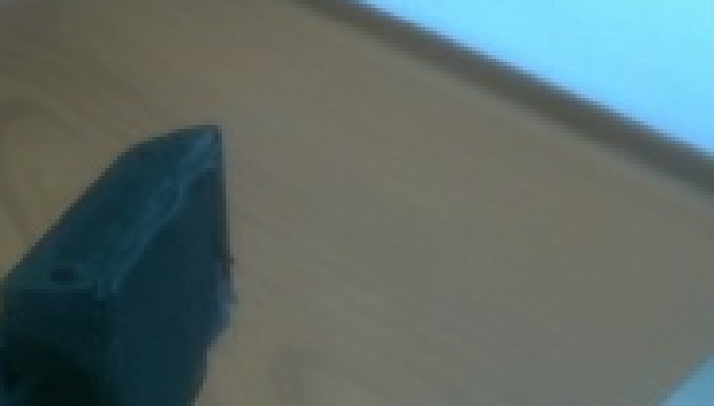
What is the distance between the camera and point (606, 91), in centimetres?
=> 29.1 cm
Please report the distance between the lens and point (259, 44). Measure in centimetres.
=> 33.6 cm
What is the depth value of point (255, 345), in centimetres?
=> 23.9 cm
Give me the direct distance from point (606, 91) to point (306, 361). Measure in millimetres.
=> 141 mm
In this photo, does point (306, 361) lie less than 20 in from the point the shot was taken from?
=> yep
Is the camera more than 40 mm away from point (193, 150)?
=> yep
